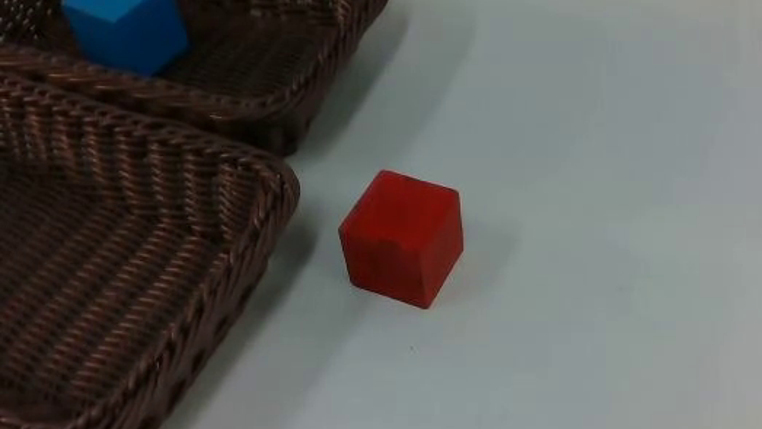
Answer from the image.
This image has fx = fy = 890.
> If my eyes are on the red cube near (402,229) and I'm where the camera is, should I glance left or right to spot the blue cube near (124,16)?
left
> Moving the blue cube near (124,16) the greatest distance sideways to touch a side border, which border, left or right, would it touch?
right
